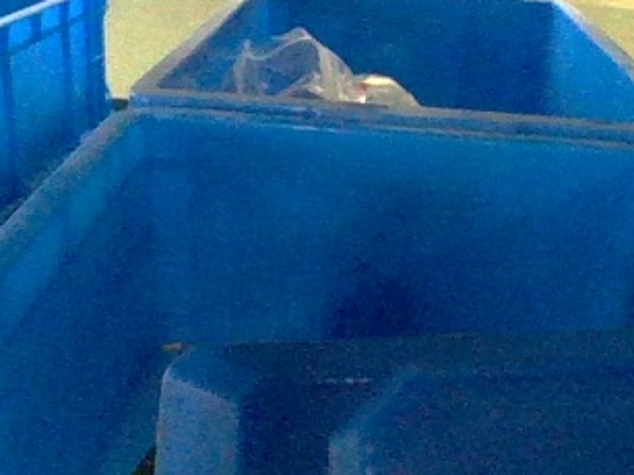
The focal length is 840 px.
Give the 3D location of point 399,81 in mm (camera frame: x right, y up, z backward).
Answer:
(92, 173, -929)

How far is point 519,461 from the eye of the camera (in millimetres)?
64

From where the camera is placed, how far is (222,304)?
52.1 centimetres

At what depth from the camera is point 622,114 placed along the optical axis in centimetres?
60.5

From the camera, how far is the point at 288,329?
1.721 feet

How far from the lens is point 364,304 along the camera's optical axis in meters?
0.514

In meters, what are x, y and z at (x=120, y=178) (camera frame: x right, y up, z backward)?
(-0.103, 0.031, -0.443)

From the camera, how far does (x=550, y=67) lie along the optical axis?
0.857m

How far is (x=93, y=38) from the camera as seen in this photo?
896mm

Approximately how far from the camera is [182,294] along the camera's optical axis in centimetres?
52.0

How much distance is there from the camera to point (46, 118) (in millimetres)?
787

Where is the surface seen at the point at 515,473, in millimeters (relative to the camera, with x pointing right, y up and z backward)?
(15, -18, -63)
